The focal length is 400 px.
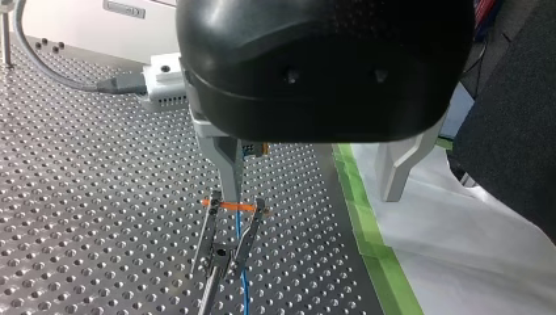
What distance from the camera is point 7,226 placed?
37.8cm

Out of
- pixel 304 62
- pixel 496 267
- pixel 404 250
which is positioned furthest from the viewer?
pixel 496 267

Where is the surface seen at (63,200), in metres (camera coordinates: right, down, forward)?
(-0.234, 0.032, 0.428)

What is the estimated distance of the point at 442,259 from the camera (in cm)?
53.9

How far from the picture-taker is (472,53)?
1247 millimetres

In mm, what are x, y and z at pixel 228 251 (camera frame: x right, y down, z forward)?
(-34, 52, 254)

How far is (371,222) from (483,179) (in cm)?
39.1

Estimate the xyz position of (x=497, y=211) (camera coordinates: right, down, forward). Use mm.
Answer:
(400, 78, 745)

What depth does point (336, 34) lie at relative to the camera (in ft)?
0.231

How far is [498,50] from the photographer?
3.683ft

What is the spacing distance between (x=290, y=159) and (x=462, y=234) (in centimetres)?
29.2

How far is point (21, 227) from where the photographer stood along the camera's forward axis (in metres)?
0.380

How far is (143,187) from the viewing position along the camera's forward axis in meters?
0.485

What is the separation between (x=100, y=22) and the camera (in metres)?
1.145

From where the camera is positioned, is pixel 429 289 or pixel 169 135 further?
pixel 169 135

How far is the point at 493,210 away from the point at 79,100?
29.13 inches

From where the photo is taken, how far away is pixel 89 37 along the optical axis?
115.8 centimetres

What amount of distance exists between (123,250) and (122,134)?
23.0 centimetres

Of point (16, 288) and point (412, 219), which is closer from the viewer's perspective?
point (16, 288)

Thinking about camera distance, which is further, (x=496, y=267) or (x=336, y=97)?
(x=496, y=267)

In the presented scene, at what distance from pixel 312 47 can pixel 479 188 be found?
849mm

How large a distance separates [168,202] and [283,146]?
0.262m

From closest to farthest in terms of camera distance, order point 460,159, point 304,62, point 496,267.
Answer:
point 304,62 < point 496,267 < point 460,159
